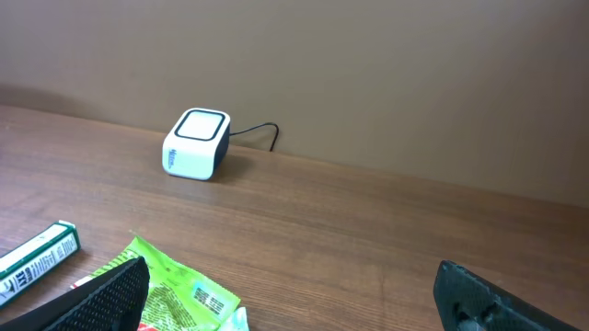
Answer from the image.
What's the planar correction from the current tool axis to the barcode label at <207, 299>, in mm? 76 mm left, 148 mm down
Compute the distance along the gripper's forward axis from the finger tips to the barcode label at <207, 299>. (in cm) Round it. roughly 12 cm
